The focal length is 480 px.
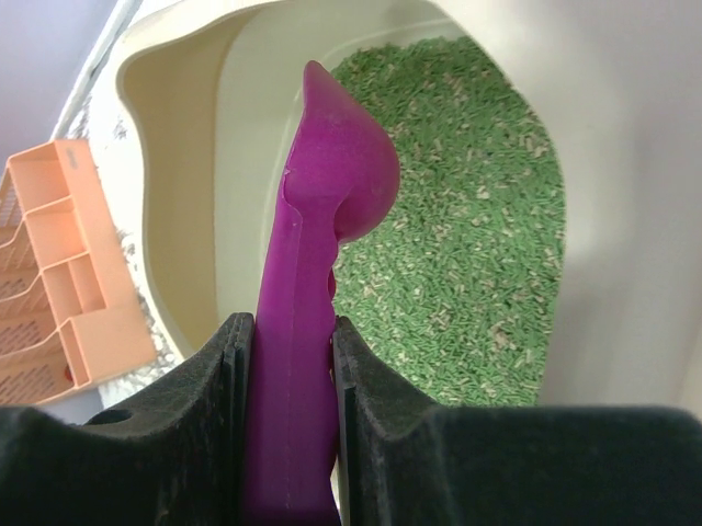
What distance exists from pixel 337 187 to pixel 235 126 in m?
0.174

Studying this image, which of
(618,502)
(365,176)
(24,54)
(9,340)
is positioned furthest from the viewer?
(9,340)

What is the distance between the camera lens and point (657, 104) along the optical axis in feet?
0.370

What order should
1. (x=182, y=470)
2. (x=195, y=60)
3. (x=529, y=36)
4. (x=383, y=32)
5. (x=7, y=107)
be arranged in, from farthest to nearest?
(x=7, y=107) > (x=383, y=32) > (x=195, y=60) > (x=529, y=36) > (x=182, y=470)

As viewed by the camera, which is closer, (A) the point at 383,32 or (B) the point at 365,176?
(B) the point at 365,176

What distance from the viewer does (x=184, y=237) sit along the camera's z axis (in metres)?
0.293

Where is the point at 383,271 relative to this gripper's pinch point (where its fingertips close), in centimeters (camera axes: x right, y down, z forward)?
(3.9, -1.4, 17.1)

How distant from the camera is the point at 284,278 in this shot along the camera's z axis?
138mm

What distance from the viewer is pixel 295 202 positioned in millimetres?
160

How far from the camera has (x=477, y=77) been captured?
0.850ft

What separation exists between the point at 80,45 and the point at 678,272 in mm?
667

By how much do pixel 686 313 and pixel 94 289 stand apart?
63.0 centimetres

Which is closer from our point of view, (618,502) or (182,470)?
(618,502)

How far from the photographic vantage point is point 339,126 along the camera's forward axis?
17.9 centimetres

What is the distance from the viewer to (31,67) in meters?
0.571

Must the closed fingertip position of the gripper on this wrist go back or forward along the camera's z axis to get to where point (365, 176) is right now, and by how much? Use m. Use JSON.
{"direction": "forward", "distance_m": 0.026}

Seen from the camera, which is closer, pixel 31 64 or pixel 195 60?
pixel 195 60

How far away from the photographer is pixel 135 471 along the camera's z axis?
0.156ft

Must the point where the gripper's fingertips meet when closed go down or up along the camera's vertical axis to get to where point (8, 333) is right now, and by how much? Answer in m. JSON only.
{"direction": "down", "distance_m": 0.098}

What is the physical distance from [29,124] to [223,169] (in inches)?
22.79

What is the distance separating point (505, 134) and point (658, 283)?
14.5 centimetres

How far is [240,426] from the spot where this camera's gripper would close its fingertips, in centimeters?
4.9

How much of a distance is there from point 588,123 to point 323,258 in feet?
0.257

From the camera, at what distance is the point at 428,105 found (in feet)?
0.919

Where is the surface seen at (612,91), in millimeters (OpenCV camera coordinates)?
(54, -36, 103)

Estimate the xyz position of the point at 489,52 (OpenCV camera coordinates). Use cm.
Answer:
(2.9, -4.5, 10.3)

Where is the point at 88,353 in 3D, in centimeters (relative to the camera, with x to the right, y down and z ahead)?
(-32.0, 11.0, 55.1)
